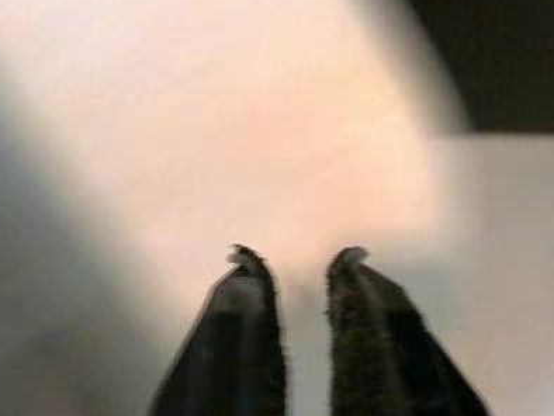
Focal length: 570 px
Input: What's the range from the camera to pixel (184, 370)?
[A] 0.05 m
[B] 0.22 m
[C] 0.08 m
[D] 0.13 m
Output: C
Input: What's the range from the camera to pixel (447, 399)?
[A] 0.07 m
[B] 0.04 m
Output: A
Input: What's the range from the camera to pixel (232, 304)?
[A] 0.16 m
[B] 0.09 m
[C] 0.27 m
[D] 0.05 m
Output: B
